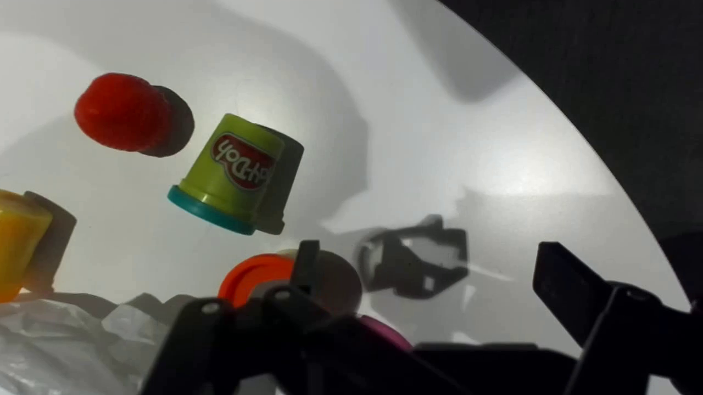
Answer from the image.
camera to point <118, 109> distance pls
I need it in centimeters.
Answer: roughly 21.0cm
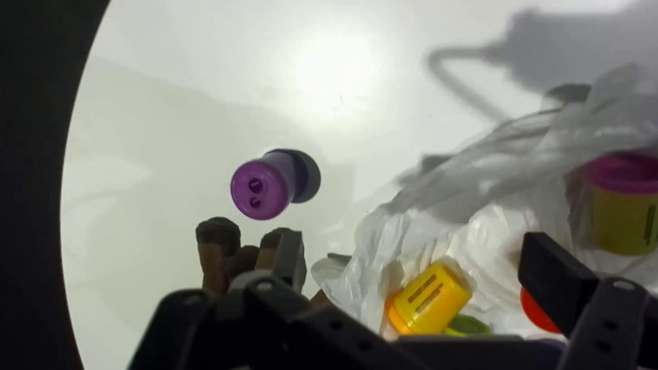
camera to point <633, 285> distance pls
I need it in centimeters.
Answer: roughly 11.3cm
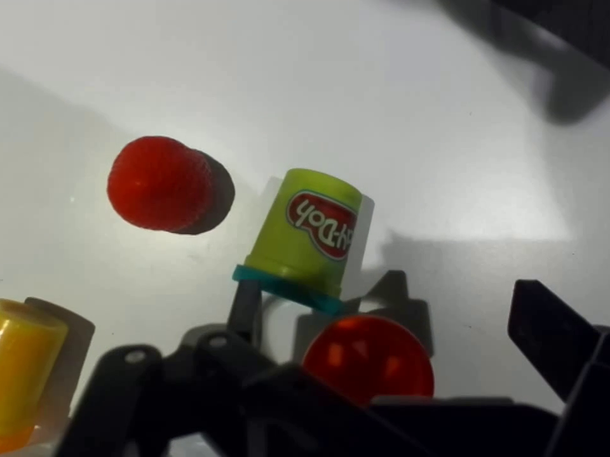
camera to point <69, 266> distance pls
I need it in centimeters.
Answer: roughly 23.8cm
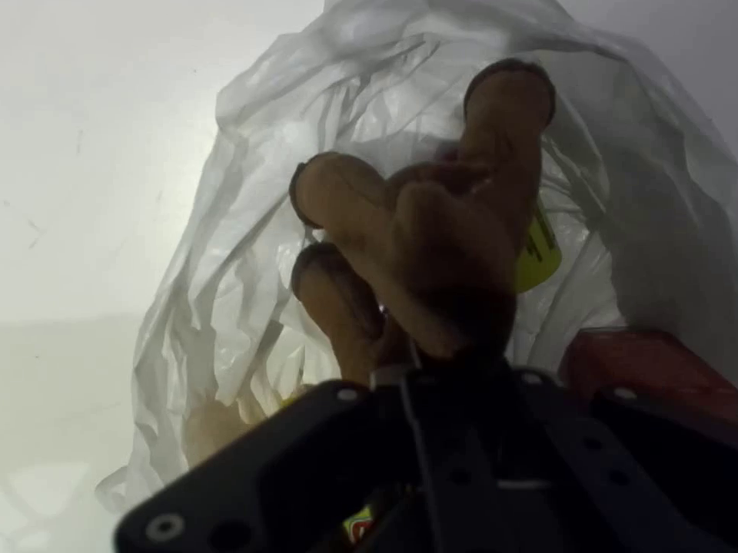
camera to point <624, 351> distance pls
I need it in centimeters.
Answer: roughly 23.2cm
